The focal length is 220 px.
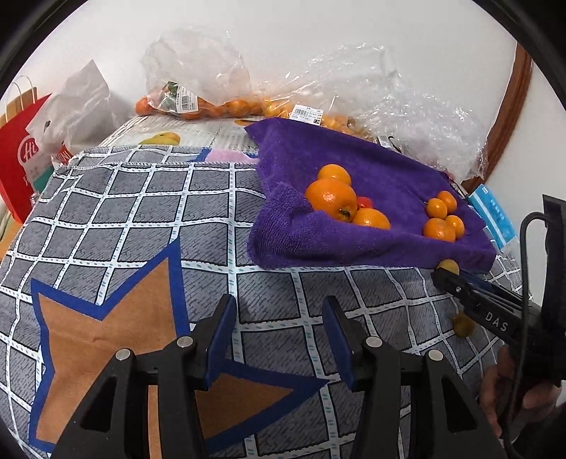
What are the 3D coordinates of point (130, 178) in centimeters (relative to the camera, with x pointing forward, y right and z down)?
(17.2, -14.8, -6.7)

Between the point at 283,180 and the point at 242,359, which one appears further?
the point at 283,180

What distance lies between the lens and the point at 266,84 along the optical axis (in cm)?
33.5

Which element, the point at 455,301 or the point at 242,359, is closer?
the point at 242,359

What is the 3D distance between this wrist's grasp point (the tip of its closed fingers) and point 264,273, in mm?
21

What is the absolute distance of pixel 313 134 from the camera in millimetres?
267

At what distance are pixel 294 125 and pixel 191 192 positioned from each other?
16.8 cm

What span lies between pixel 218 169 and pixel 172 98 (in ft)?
0.612

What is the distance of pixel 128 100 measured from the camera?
328 mm

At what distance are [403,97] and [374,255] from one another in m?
0.386

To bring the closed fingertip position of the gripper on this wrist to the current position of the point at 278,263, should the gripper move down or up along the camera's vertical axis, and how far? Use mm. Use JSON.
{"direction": "up", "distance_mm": 23}

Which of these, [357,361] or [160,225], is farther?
[160,225]

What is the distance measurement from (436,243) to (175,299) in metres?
0.205

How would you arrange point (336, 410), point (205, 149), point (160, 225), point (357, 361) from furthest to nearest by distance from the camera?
point (205, 149) > point (160, 225) > point (336, 410) > point (357, 361)

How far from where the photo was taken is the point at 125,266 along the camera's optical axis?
11.4 centimetres

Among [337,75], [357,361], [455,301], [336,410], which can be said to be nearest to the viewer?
[357,361]

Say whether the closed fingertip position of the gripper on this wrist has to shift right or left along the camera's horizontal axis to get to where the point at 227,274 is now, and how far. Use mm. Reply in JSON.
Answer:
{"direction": "left", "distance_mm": 32}

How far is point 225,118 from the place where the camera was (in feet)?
1.004

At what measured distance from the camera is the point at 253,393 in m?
0.089

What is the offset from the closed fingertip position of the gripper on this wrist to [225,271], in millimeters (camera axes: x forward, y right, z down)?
(1, -33, -18)

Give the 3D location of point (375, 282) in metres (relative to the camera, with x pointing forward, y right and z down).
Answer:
(0.155, 0.075, 0.029)

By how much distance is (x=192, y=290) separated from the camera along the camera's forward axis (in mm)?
117

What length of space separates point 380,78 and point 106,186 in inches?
20.01

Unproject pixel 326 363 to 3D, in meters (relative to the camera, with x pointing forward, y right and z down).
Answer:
(0.108, 0.026, 0.067)

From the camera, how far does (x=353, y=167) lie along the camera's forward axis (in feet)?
0.910

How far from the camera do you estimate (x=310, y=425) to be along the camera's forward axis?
0.265 ft
